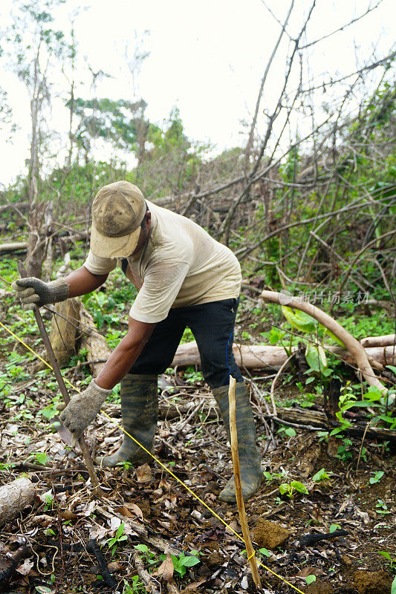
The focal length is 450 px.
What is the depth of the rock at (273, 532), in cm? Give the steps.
Edge pixels: (253, 530), (287, 539)
True size ≈ 18.5 cm
Size in the image = √((287 - 253)² + (539 - 530)²) = 35 px
Distance from the camera = focal length × true size / size in the image = 450 × 18.5 / 35 = 237.9 cm
